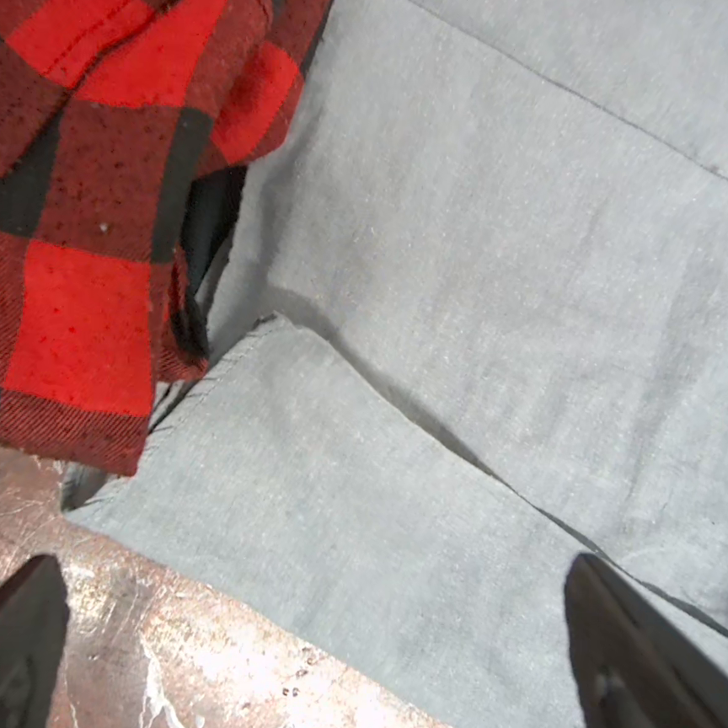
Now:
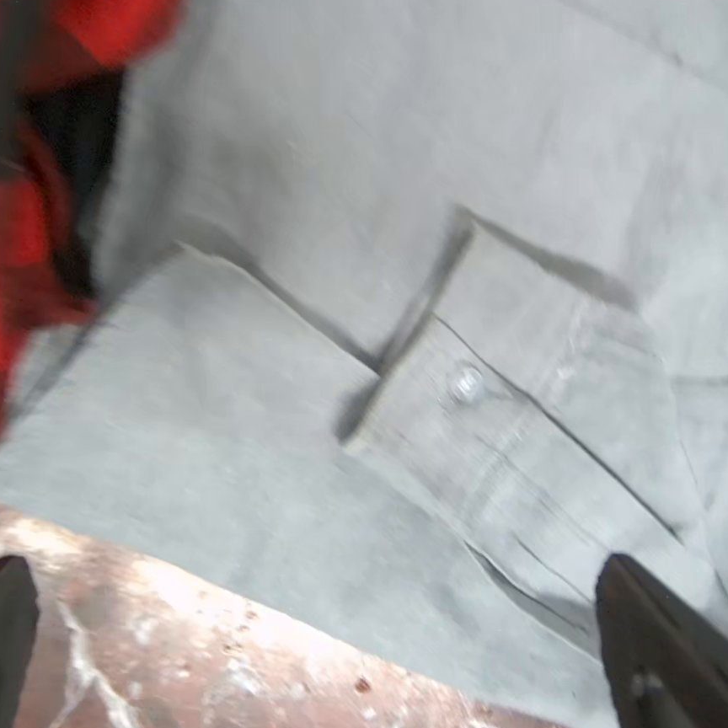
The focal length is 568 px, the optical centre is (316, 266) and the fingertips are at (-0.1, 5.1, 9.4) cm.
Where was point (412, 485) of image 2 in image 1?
[466, 547]
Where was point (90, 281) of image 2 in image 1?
[203, 342]
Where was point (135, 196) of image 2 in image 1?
[240, 270]
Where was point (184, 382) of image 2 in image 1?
[268, 435]
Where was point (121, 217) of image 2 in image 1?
[228, 288]
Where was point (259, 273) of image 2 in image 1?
[338, 343]
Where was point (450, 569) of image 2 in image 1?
[498, 631]
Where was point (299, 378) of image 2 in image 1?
[369, 439]
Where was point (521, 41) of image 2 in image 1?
[573, 148]
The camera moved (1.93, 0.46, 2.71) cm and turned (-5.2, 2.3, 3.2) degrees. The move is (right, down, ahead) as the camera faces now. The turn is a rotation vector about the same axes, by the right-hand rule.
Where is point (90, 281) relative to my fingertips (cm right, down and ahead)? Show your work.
Match in image 1: (203, 342)
Lens distortion: small
Without the rotation = (203, 342) rotated by (5.2, -2.3, -3.2) degrees = (183, 297)
Disparity in x = 183 - 90 = 93 px
Pixels from centre = 183 - 316 = -133 px
Depth = (focal length * move right - pixels from centre * move ahead) / disparity = (568 * 1.93 - (-133) * 2.71) / 93 = (1096.24 - (-360.43)) / 93 = 1456.67 / 93 = 15.7 cm
Right of the camera = (x - centre x) * depth / focal length = (90 - 316) * 15.7 / 568 = -6.2 cm
Down from the camera = (y - centre y) * depth / focal length = (281 - 266) * 15.7 / 568 = 0.4 cm
Offset = (right, down, depth) - fingertips = (-6.2, 0.4, 15.7) - (-0.1, 5.1, 9.4) = (-6.1, -4.7, 6.3) cm
If I closed now, would that point be between the fingertips? no
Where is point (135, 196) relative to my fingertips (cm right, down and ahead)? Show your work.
Match in image 1: (240, 270)
Lens distortion: small
Without the rotation = (240, 270) rotated by (5.2, -2.3, -3.2) degrees = (215, 223)
Disparity in x = 215 - 135 = 80 px
Pixels from centre = 215 - 316 = -101 px
Depth = (focal length * move right - pixels from centre * move ahead) / disparity = (568 * 1.93 - (-101) * 2.71) / 80 = (1096.24 - (-273.71)) / 80 = 1369.95 / 80 = 17.1 cm
Right of the camera = (x - centre x) * depth / focal length = (135 - 316) * 17.1 / 568 = -5.4 cm
Down from the camera = (y - centre y) * depth / focal length = (196 - 266) * 17.1 / 568 = -2.1 cm
Offset = (right, down, depth) - fingertips = (-5.4, -2.1, 17.1) - (-0.1, 5.1, 9.4) = (-5.3, -7.2, 7.7) cm
If I closed now, would that point be between the fingertips? no
